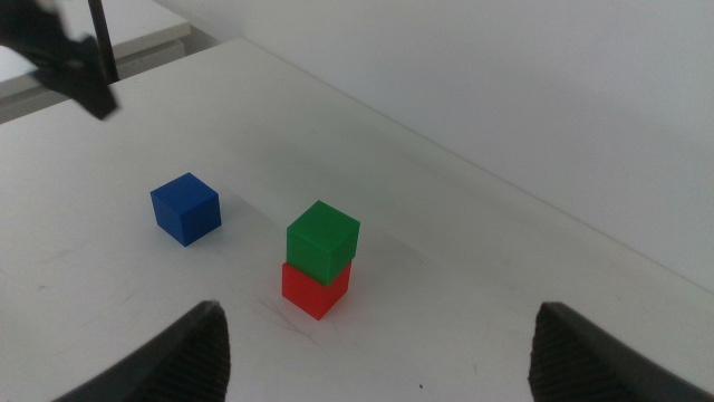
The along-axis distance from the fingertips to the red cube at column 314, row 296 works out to 32.4 cm.
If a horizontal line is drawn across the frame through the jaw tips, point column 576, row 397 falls below it.
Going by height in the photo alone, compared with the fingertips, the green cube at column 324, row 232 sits higher.
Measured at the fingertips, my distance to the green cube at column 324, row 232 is 33.3 cm.
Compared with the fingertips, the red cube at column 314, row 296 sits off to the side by 4.7 cm left.
